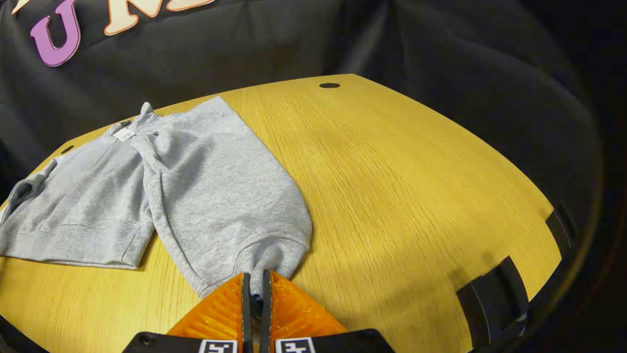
Query: Tell me how far into the scene the point at (354, 139) sits, measured from the camera. Report lengths in inches. Just the number.
Result: 12.4
Query: How far does the camera sit from the point at (339, 334) in inches? Just the number.
Result: 2.7
Query: For this image, is the point at (110, 31) less than 9 inches away from the camera? Answer yes or no.
Result: no
Query: What's the z-distance of the point at (326, 268) from the camera in inches? Just the number.
Result: 6.3
